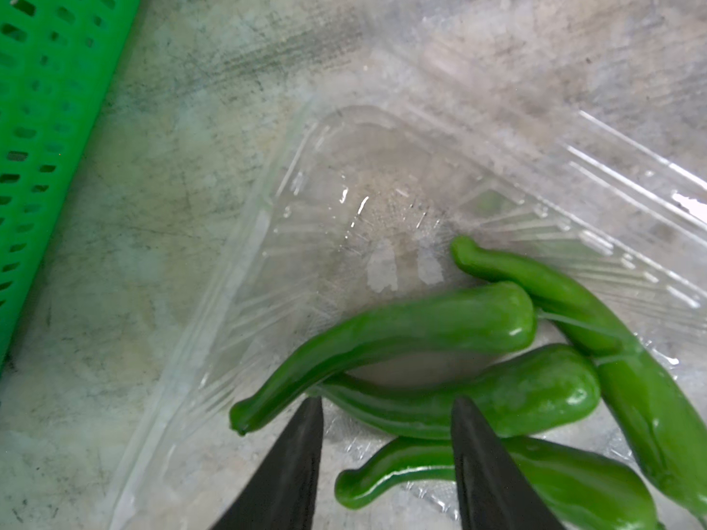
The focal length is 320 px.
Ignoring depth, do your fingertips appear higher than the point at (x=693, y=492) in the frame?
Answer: Yes.
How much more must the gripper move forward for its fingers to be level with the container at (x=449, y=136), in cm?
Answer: That'd be 6.4 cm.
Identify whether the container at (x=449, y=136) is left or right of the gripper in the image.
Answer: Looks like right.
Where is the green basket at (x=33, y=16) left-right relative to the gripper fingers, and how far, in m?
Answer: For the green basket at (x=33, y=16): 0.104 m to the left.
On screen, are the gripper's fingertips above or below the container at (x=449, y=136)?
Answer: The gripper's fingertips appear below the container at (x=449, y=136) in the picture.
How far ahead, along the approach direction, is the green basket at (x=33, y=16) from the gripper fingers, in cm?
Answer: I'd say 4.9 cm.
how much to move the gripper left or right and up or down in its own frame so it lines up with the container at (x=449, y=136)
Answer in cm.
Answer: The sideways and vertical offset from the gripper's axis to the container at (x=449, y=136) is 2.3 cm to the right and 6.3 cm up.
